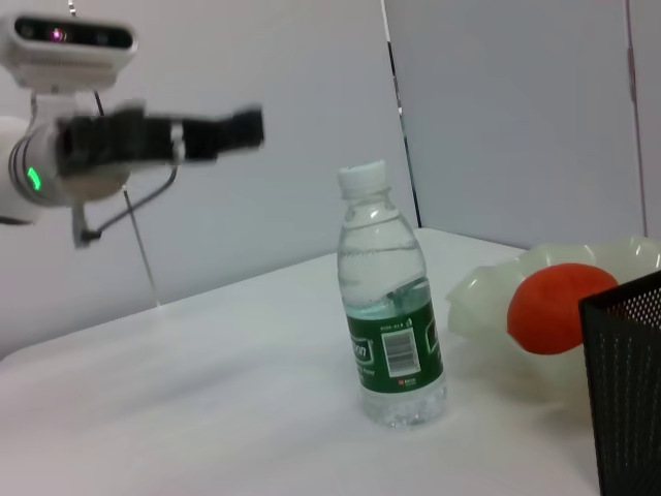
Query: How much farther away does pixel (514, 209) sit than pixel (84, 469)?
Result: about 296 millimeters
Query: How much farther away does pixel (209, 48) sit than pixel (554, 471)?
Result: about 466 millimeters
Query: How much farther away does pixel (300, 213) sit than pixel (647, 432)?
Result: about 627 millimeters
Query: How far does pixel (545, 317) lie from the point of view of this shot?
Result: about 423 millimeters
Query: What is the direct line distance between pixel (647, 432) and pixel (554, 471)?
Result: about 88 millimeters
